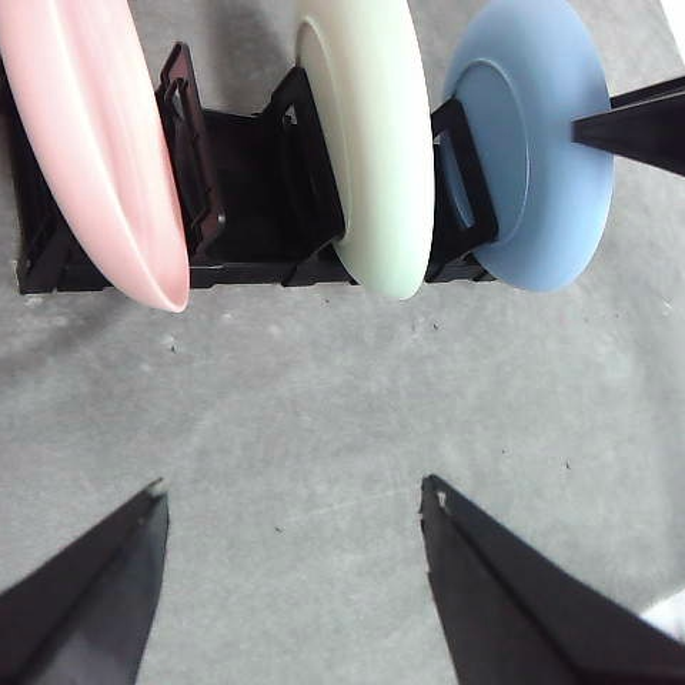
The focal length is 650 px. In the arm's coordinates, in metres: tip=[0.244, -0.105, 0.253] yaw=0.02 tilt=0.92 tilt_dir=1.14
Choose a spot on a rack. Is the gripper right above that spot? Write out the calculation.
Rack: at (250, 187)
Where the gripper would land: (52, 591)
Offset right in the image ≈ 0.080 m
Offset up in the image ≈ 0.243 m
Image right, in the arm's axes = (cos(yaw), sin(yaw)) = (cos(0.02), sin(0.02)) = (1.000, 0.020)
Image up, in the arm's axes = (-sin(yaw), cos(yaw)) = (-0.020, 1.000)
Move = offset right × image right + offset up × image up = 0.080 × (1.000, 0.020) + 0.243 × (-0.020, 1.000) = (0.075, 0.245) m
Goal = tip + move = (0.244, -0.105) + (0.075, 0.245) = (0.319, 0.140) m
Length of the move = √(0.075² + 0.245²) = 0.256 m
Lined up (within 0.02 m)? 0.256 ≥ 0.02, so no
